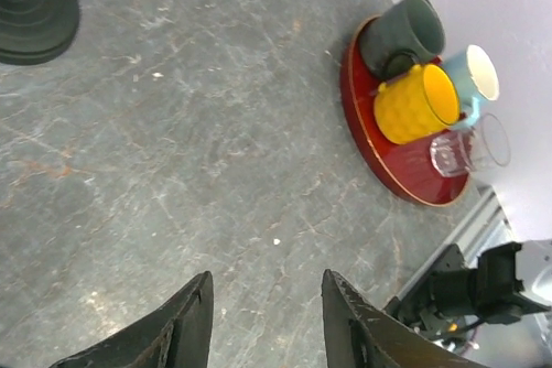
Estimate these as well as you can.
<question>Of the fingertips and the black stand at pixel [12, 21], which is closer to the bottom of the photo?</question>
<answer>the fingertips</answer>
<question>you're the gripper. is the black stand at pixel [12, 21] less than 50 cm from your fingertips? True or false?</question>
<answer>true</answer>
